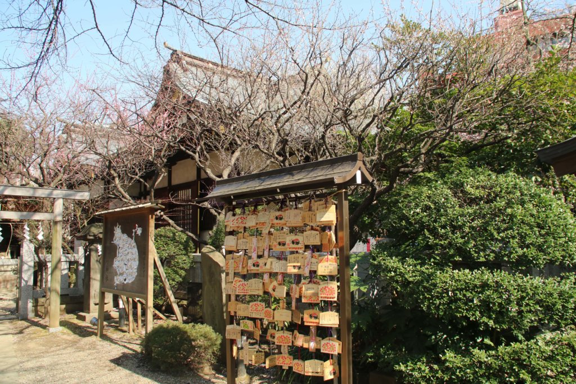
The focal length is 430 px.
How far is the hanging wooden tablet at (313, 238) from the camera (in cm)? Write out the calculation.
Endpoints: (303, 237), (320, 237)
Physical size ≈ 18.8 cm
Apparent size = 320 − 303 = 17 px
Depth = focal length × physical size ÷ apparent size = 430 × 18.8 ÷ 17 = 475.5 cm
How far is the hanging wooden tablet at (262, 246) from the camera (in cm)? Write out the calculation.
Endpoints: (262, 235), (262, 255)
Physical size ≈ 24.5 cm
Apparent size = 255 − 235 = 20 px
Depth = focal length × physical size ÷ apparent size = 430 × 24.5 ÷ 20 = 526.8 cm
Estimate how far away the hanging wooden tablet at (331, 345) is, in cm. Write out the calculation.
Endpoints: (320, 345), (341, 345)
Physical size ≈ 21.5 cm
Apparent size = 341 − 320 = 21 px
Depth = focal length × physical size ÷ apparent size = 430 × 21.5 ÷ 21 = 440.2 cm
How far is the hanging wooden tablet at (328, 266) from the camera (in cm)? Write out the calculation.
Endpoints: (317, 265), (337, 265)
Physical size ≈ 21.0 cm
Apparent size = 337 − 317 = 20 px
Depth = focal length × physical size ÷ apparent size = 430 × 21.0 ÷ 20 = 451.5 cm
